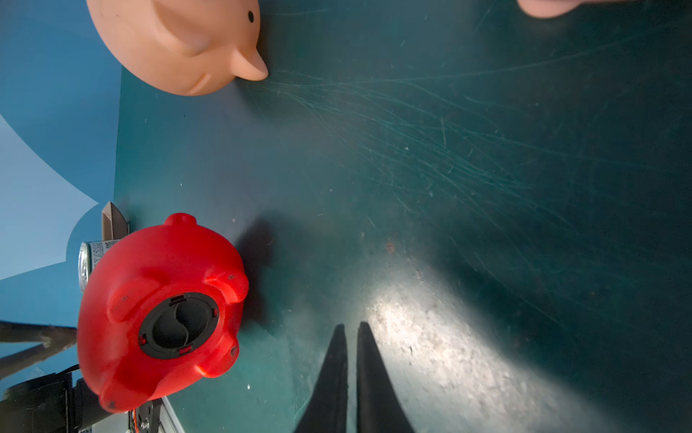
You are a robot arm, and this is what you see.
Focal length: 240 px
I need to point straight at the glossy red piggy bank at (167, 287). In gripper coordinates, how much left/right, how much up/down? left 110 millimetres, then down 20 millimetres
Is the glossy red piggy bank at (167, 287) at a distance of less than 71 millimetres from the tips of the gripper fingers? no
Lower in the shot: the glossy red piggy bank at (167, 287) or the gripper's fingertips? the gripper's fingertips
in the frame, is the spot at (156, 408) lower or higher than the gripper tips lower
